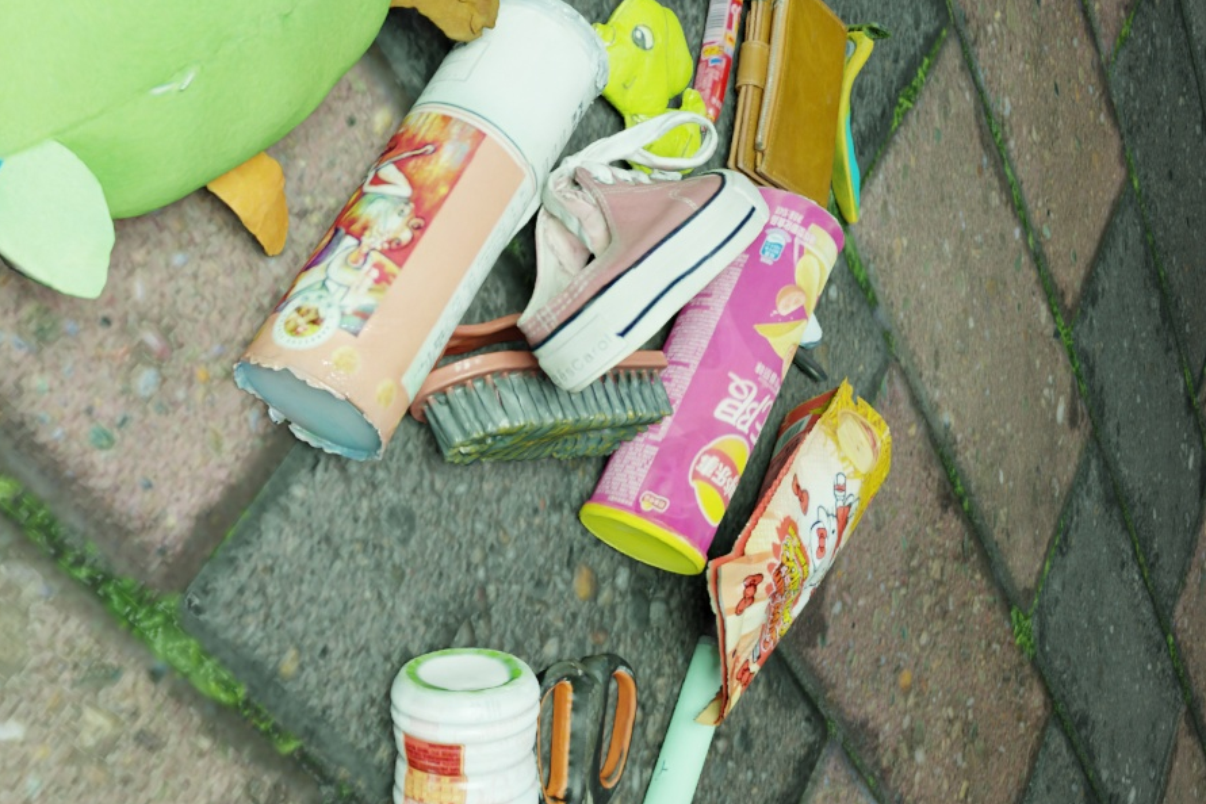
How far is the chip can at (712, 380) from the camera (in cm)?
68.2
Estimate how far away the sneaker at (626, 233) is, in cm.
60.0
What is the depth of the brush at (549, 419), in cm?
59.7
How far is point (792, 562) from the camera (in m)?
0.694
